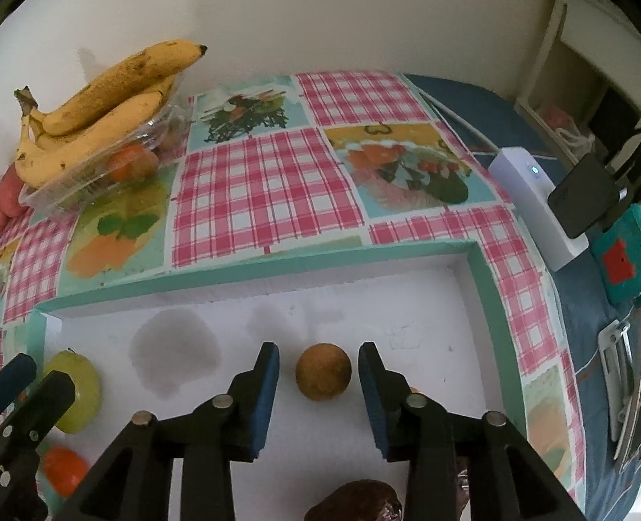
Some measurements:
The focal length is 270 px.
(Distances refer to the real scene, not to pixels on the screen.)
How far is the spot at <483, 306> to the spot at <292, 69>?
Answer: 0.330 meters
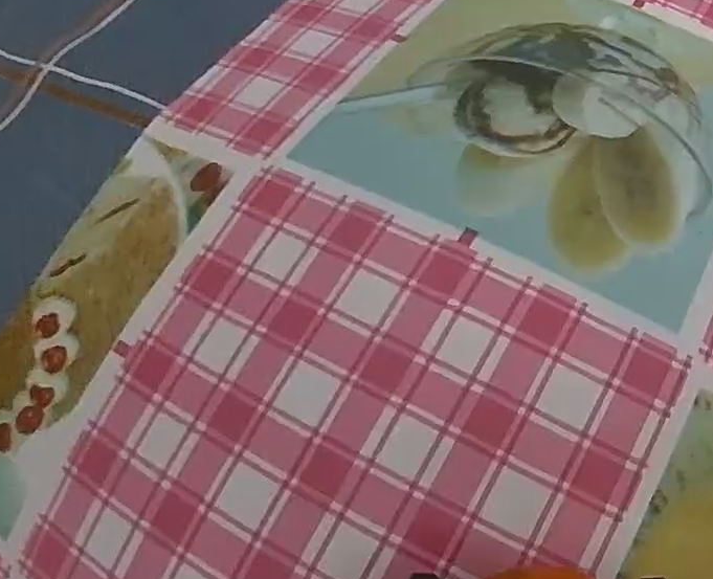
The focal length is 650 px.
How far is the spot at <632, 116> to the spot at <484, 222>?
Answer: 0.060 meters
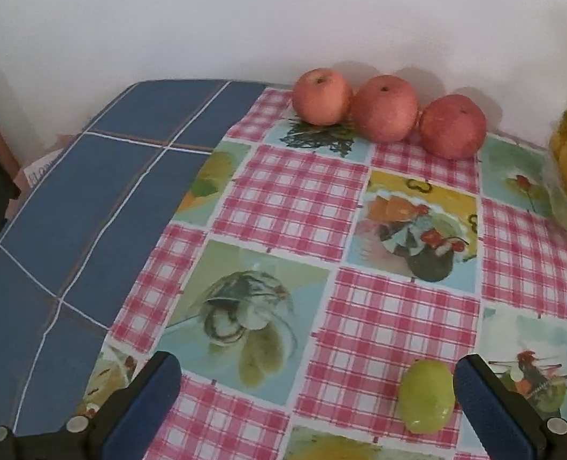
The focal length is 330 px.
How far is the spot at <113, 268> to the spot at <420, 193>?
Answer: 0.316 meters
